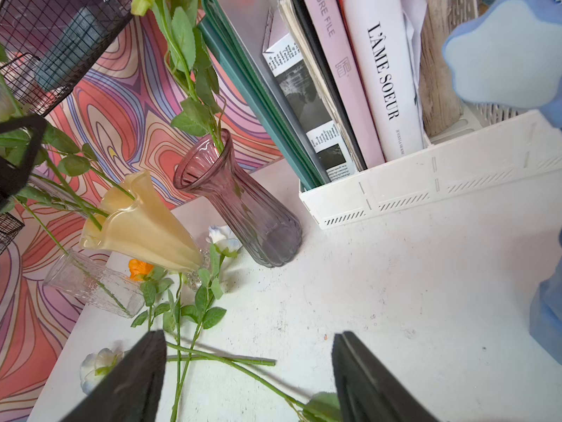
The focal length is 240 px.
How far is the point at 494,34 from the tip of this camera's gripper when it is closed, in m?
0.159

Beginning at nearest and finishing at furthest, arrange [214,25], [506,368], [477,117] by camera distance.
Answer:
1. [214,25]
2. [506,368]
3. [477,117]

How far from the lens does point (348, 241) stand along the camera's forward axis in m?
0.377

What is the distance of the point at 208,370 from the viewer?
1.207 feet

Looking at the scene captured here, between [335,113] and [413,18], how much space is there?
95mm

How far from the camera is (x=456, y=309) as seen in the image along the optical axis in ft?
0.900

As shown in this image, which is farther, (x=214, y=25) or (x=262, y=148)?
(x=262, y=148)

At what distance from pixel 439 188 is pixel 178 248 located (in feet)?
1.343

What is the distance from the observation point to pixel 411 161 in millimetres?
303

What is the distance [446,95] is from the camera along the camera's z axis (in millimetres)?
356

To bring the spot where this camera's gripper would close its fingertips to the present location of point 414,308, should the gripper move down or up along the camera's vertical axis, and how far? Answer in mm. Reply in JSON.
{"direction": "down", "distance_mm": 54}

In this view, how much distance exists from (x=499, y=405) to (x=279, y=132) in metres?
0.318

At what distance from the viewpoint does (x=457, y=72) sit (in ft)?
0.432

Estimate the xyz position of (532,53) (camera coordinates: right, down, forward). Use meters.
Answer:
(0.103, -0.061, 0.111)

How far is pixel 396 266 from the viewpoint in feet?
1.067

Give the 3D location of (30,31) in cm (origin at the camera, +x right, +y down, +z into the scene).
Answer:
(-33.0, -22.1, 27.2)

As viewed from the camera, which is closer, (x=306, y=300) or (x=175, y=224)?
(x=306, y=300)

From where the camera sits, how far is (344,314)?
322 millimetres

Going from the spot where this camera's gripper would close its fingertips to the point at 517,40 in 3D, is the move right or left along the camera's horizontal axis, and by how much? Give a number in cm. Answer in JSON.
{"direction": "right", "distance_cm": 10.8}

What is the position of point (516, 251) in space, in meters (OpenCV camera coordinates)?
(0.245, 0.040, 0.280)

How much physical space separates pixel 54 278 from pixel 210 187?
408 millimetres

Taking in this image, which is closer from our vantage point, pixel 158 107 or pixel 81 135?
pixel 158 107

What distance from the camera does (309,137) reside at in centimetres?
32.5

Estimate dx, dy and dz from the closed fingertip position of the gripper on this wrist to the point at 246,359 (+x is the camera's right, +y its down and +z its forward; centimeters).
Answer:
(-4.2, 15.4, 25.1)

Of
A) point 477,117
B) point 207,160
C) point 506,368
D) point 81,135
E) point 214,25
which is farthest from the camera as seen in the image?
point 81,135

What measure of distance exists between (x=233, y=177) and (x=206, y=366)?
293mm

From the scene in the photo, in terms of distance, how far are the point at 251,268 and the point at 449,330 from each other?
0.290m
